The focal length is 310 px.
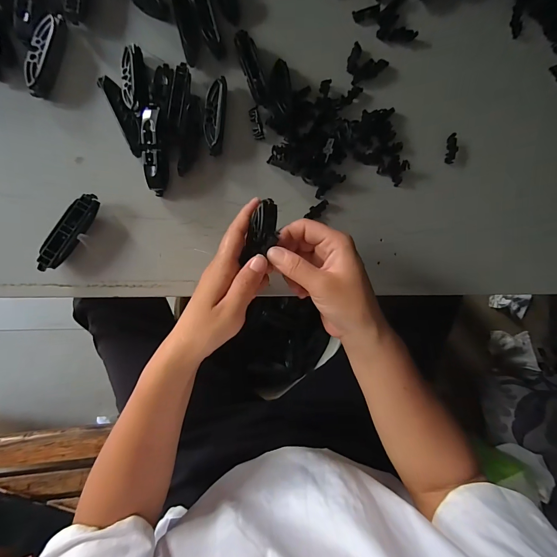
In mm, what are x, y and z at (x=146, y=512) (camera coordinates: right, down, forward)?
(-120, 212, 283)

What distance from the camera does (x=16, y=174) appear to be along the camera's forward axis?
0.990 ft

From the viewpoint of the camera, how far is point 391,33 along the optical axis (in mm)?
368

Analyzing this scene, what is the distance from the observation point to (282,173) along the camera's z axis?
1.112ft

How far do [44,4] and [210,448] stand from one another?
51.7 cm

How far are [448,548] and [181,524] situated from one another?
0.232m

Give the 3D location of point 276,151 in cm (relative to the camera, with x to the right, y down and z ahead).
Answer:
(-0.2, -13.6, 33.7)

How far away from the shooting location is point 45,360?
835mm

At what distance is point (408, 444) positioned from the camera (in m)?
0.297

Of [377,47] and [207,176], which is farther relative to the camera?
[377,47]

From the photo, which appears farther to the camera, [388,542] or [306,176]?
[306,176]

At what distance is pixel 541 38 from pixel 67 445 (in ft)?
3.033

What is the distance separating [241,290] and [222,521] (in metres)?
0.218

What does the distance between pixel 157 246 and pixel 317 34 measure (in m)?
0.299

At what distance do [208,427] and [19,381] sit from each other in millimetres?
686

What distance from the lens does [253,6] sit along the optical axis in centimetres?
34.5

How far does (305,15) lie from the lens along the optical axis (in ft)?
1.170

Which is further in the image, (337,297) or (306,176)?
(306,176)

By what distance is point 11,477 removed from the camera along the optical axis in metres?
0.520

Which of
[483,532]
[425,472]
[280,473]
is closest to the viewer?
[483,532]

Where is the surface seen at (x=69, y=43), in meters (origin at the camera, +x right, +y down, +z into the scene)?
(-0.205, -0.232, 0.309)

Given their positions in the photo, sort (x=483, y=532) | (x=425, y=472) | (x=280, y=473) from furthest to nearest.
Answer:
(x=280, y=473) > (x=425, y=472) > (x=483, y=532)

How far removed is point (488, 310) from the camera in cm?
99.6
